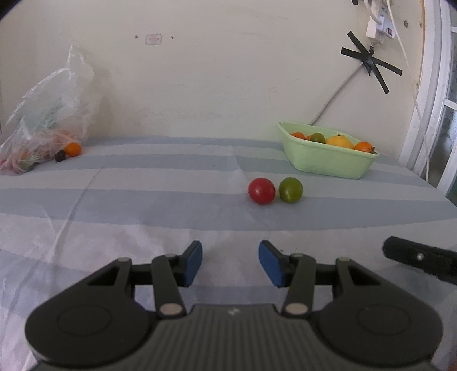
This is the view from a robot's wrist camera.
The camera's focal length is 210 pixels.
Input: After rotating the frame by 180°, which direction from the red fruit @ <261, 190>, right or left, would you look to find the small orange fruit @ <72, 149>?
Output: right
Input: To crop this photo so the green fruit @ <290, 190> is cut out but the small orange fruit @ <72, 149> stays in, which side should be trimmed: left or right?
Output: right
Input: Were the light green basket @ <328, 161> exchanged with an item placed at the very middle of the picture, in which direction, right or left, would the item be carried?
Output: right
